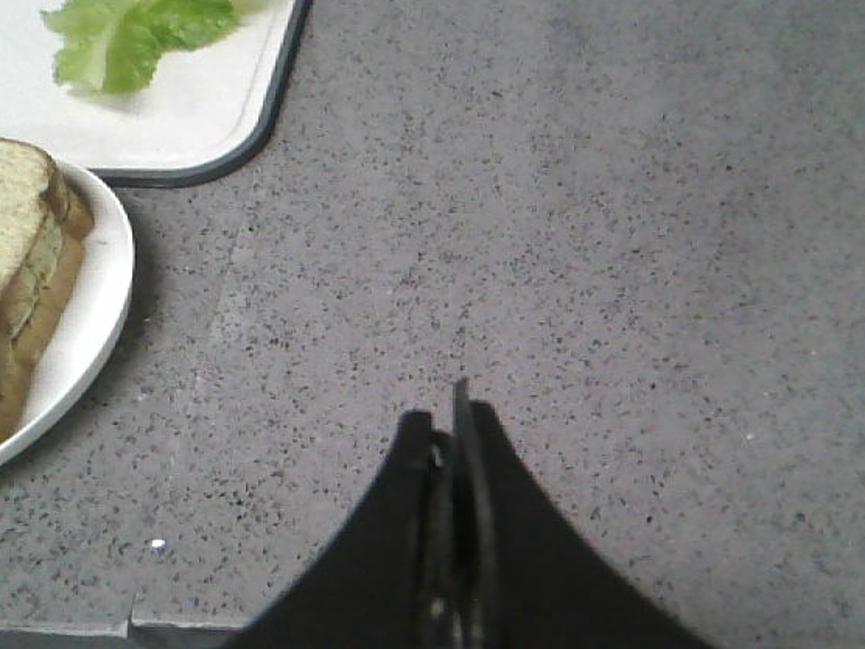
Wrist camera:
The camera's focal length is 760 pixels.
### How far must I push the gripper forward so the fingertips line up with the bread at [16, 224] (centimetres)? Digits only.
20.7

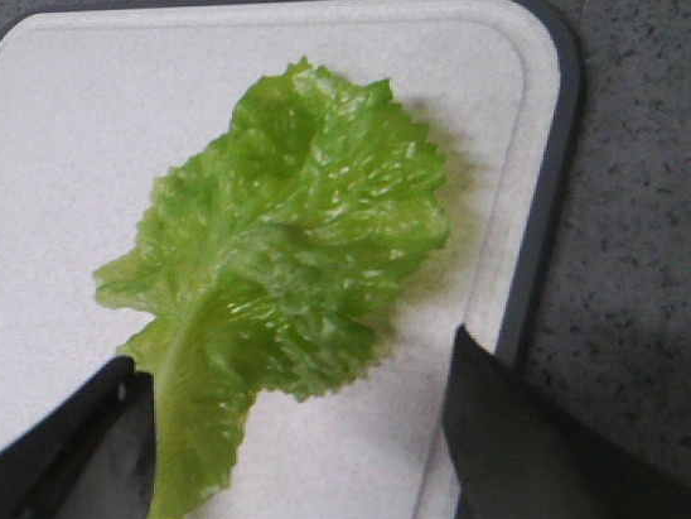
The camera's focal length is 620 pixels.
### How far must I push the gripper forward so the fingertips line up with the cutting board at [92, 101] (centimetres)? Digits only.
19.5

